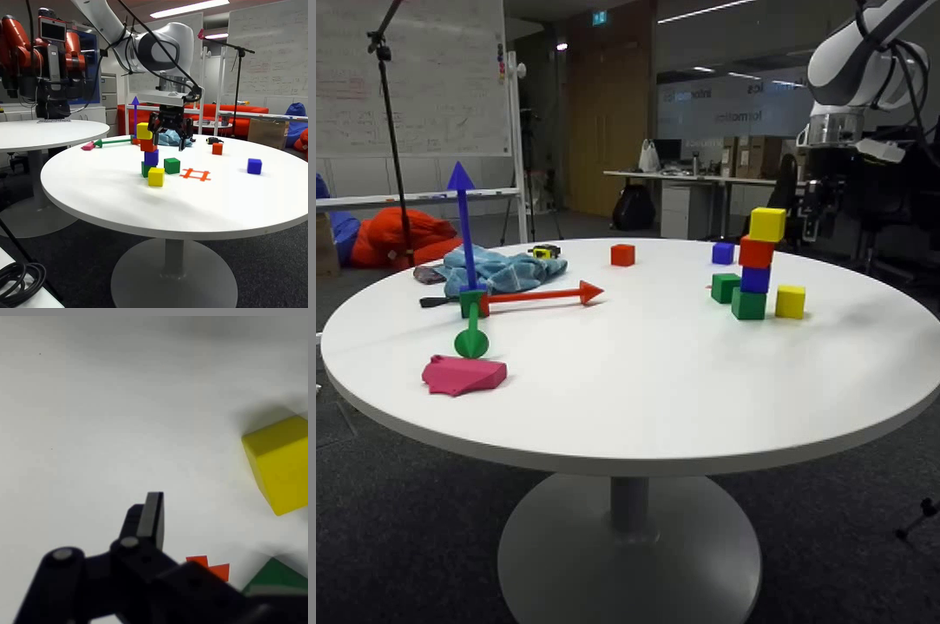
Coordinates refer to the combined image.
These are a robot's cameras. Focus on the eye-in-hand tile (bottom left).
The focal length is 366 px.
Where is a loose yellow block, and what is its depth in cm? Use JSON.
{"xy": [298, 471], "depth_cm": 25.0}
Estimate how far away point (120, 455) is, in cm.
29.0
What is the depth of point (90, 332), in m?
0.260
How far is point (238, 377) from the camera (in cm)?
27.7
